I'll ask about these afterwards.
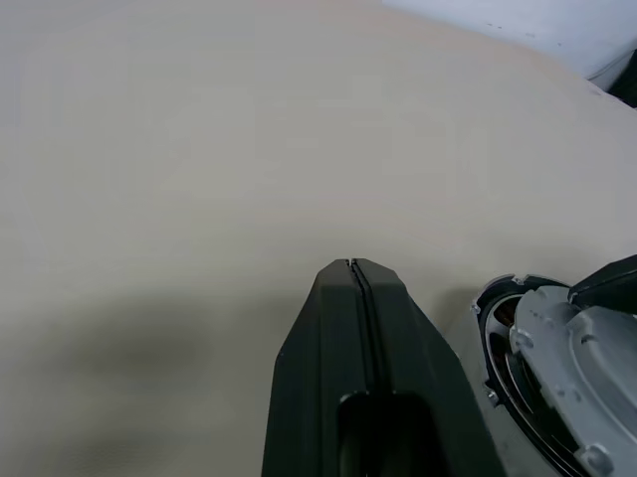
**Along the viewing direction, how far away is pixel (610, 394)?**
about 11.5 cm

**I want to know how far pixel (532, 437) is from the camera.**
about 11.7 cm

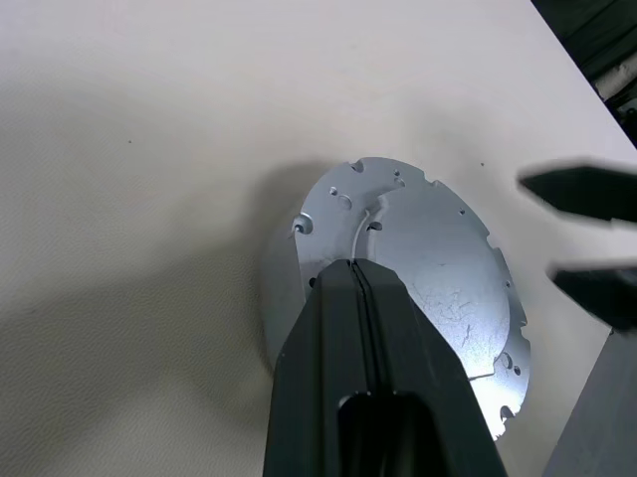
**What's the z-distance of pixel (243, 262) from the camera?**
about 13.5 cm

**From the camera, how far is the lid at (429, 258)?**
about 12.3 cm

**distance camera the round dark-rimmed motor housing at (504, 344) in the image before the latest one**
about 13.4 cm

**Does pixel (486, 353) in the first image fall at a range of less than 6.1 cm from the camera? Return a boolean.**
false

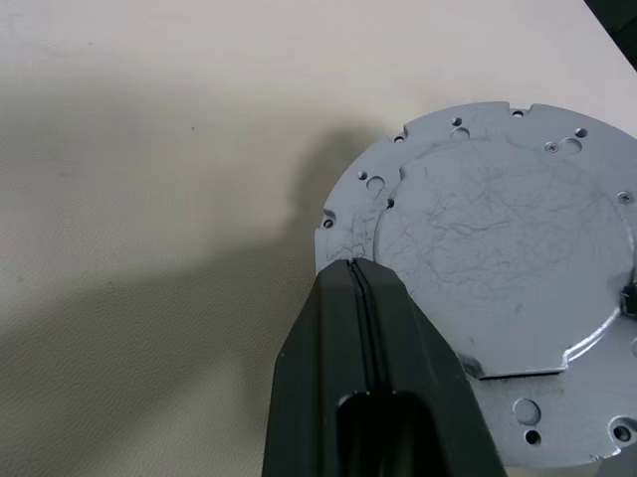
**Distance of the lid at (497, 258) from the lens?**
about 9.8 cm

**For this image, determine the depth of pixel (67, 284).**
about 10.2 cm

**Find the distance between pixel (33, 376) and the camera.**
about 9.1 cm

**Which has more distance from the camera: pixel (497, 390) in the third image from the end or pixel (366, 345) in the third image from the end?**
pixel (497, 390) in the third image from the end

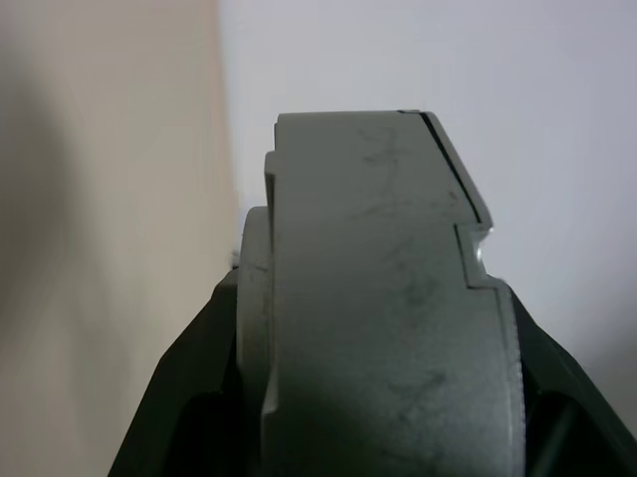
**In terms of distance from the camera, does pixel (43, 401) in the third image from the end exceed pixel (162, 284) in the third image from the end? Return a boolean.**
false

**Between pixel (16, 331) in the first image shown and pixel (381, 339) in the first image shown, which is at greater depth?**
pixel (16, 331) in the first image shown

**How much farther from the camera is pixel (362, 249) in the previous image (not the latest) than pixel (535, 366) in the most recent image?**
4.5 cm

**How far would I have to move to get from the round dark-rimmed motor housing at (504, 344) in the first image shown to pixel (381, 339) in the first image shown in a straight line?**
about 9.0 cm

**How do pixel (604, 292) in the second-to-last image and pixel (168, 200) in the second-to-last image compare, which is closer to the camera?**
pixel (604, 292) in the second-to-last image

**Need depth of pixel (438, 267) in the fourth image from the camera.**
about 6.3 cm

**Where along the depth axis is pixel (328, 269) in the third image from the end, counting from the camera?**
about 9.4 cm

